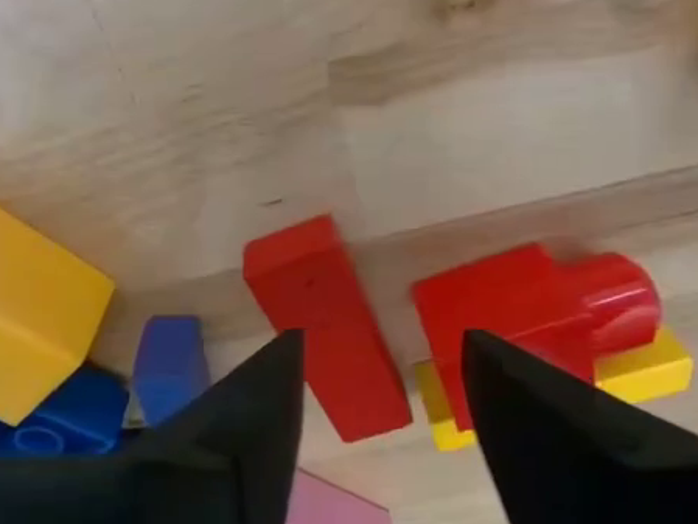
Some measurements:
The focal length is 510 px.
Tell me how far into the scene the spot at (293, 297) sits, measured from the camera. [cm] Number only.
12.5

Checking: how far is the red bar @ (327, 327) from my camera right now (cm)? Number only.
13.1

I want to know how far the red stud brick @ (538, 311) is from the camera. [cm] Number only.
12.9

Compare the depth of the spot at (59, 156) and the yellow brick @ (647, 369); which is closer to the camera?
spot at (59, 156)

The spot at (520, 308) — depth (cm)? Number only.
13.1

